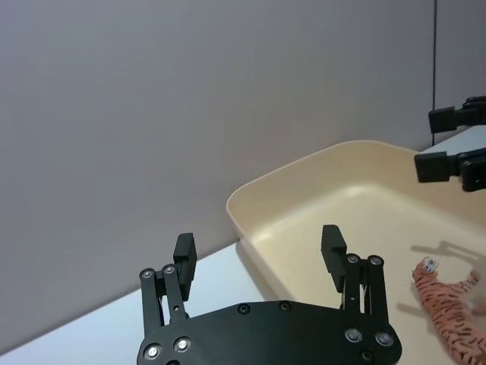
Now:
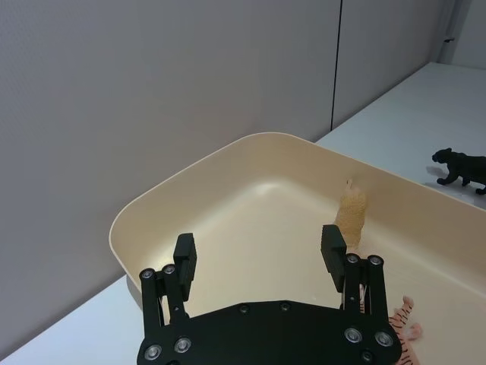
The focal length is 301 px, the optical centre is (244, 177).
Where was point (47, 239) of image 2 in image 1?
[188, 206]
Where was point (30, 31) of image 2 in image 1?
[192, 73]
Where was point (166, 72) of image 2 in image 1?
[270, 93]
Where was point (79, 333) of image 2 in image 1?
[202, 277]
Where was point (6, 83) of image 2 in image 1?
[177, 102]
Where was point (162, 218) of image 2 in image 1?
[264, 203]
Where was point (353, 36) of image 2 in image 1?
[453, 53]
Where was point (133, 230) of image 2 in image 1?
[242, 207]
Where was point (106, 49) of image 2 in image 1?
[231, 80]
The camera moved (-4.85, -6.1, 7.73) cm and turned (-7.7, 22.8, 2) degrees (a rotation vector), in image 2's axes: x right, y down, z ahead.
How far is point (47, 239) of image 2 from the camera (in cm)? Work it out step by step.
Match in image 1: (188, 206)
Lens distortion: small
Corrected for the turn = (188, 206) rotated by (7.7, -22.8, -2) degrees = (47, 171)
Disparity in y = 171 - 239 = -68 px
Pixels from centre = 171 - 177 = -6 px
Depth = (focal length · move down - pixels from centre · move ahead) / disparity = (301 · (-6.1) - (-6) · 7.73) / (-68) = (-1836.1 - (-46.38)) / (-68) = -1789.72 / (-68) = 26.3 cm
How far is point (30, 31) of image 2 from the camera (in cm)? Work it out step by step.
Match in image 1: (192, 73)
Lens distortion: small
Corrected for the turn = (192, 73) rotated by (7.7, -22.8, -2) degrees = (37, 5)
Disparity in y = 5 - 31 = -26 px
Pixels from centre = 5 - 177 = -172 px
Depth = (focal length · move down - pixels from centre · move ahead) / disparity = (301 · (-6.1) - (-172) · 7.73) / (-26) = (-1836.1 - (-1329.56)) / (-26) = -506.54 / (-26) = 19.5 cm
